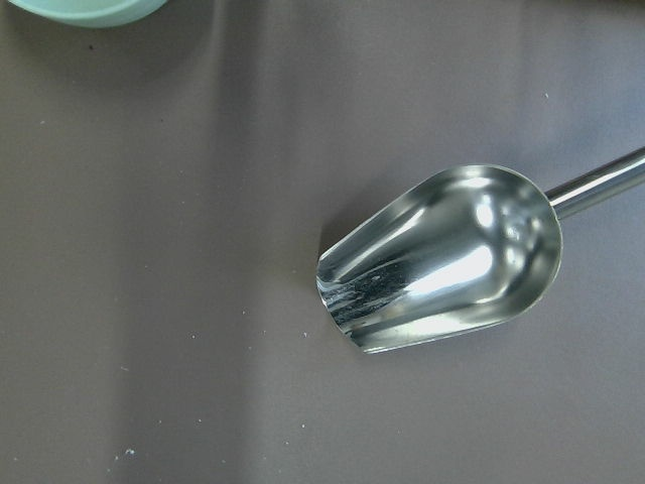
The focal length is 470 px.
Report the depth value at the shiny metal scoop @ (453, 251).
28.6 cm
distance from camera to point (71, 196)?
30.6 cm
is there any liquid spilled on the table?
No, none visible
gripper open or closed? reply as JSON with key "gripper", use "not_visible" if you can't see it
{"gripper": "not_visible"}
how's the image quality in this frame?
It's a bit grainy and soft, but clear enough to make things out.
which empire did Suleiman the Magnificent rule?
The Ottoman Empire
